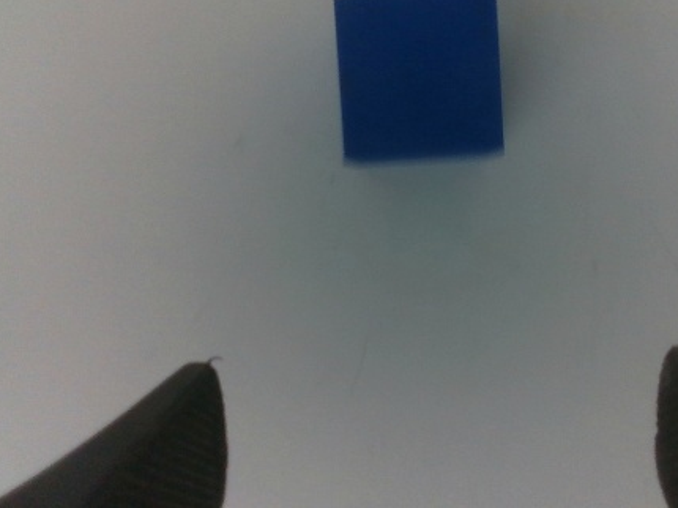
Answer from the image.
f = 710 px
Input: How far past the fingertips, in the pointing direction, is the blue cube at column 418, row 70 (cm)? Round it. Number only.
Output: 12
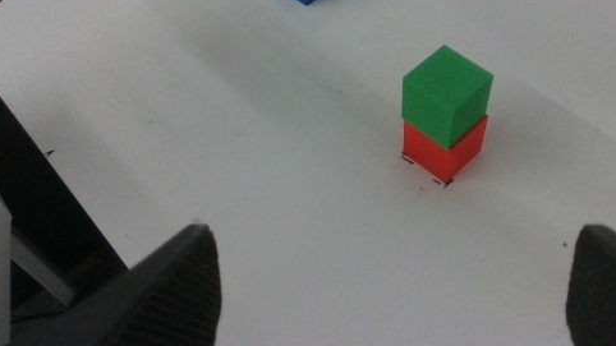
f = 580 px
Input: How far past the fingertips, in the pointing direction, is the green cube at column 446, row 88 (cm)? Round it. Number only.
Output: 31
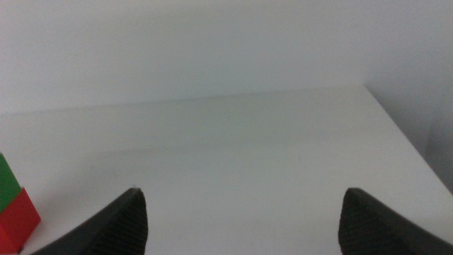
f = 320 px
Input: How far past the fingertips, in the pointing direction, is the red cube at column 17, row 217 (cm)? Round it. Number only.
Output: 19
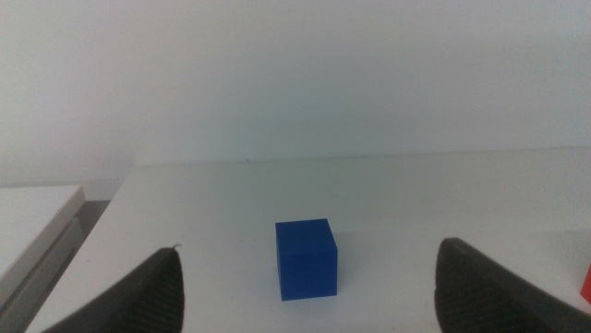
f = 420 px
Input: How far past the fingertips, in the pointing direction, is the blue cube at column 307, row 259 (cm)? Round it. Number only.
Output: 20
